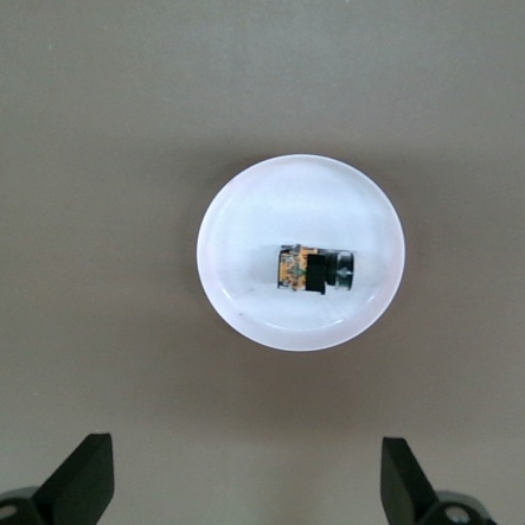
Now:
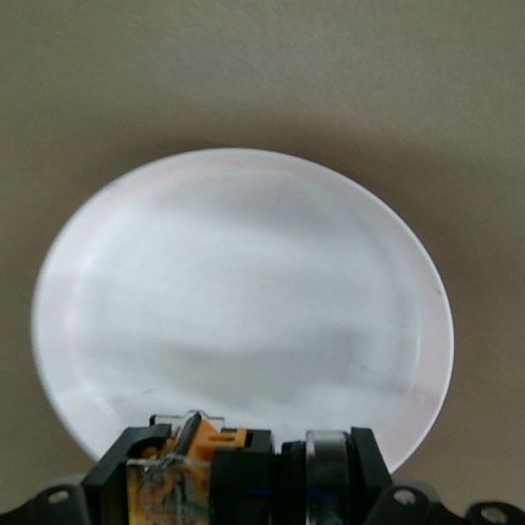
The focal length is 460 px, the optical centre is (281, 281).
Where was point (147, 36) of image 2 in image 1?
[235, 111]
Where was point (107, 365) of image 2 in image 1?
[230, 277]
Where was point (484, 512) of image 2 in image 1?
on the gripper
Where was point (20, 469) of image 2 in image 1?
[186, 349]
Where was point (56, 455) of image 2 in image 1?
[205, 337]
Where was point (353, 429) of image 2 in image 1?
on the gripper
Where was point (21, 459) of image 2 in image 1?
[187, 342]
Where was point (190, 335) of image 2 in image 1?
[271, 254]
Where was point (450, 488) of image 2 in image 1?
[423, 320]
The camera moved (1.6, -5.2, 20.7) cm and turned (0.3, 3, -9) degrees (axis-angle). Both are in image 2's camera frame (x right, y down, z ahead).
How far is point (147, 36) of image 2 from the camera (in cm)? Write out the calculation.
Same point in image 1: (235, 111)
Lens distortion: small
With the camera's turn undone = (235, 111) rotated by (-0.3, -3, 9) degrees = (238, 106)
Shift in x = 238 − 147 = 91 px
Pixels from centre = 238 − 281 = -43 px
Depth = (focal length × move right − pixels from centre × move ahead) ÷ shift = (460 × 1.6 − (-43) × 20.7) ÷ 91 = (736 − (-890.1)) ÷ 91 = 1626.1 ÷ 91 = 17.9 cm
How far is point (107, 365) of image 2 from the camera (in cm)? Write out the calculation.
Same point in image 1: (230, 277)
Lens distortion: small
With the camera's turn undone = (230, 277) rotated by (-0.3, -3, 9) degrees = (207, 269)
Shift in x = 207 − 107 = 100 px
Pixels from centre = 207 − 281 = -74 px
Depth = (focal length × move right − pixels from centre × move ahead) ÷ shift = (460 × 1.6 − (-74) × 20.7) ÷ 100 = (736 − (-1531.8)) ÷ 100 = 2267.8 ÷ 100 = 22.7 cm
